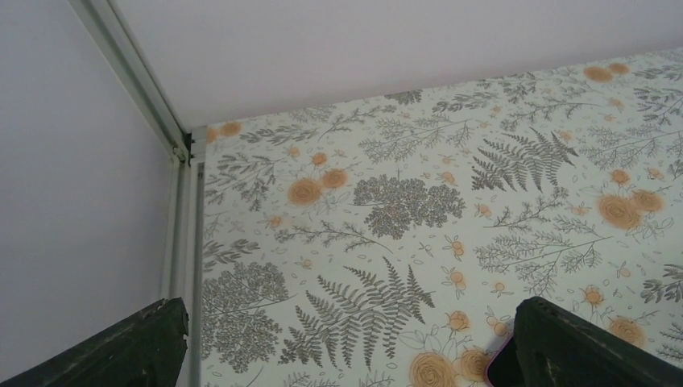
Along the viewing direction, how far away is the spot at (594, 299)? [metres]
The distance from the camera to the spot at (594, 299) is 0.338 meters.
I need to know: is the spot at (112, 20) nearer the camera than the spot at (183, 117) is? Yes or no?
yes
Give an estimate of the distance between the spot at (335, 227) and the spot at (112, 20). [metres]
The estimated distance from the spot at (112, 20) to the spot at (335, 227) is 0.327 meters.
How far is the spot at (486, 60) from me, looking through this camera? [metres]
The spot at (486, 60) has a depth from the camera of 0.527 meters.
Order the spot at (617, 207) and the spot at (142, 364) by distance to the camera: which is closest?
The spot at (617, 207) and the spot at (142, 364) differ in depth, and the closer of them is the spot at (142, 364).
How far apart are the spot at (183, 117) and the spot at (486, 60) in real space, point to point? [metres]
Going straight from the spot at (183, 117) to the spot at (486, 60) covers 0.458 meters.
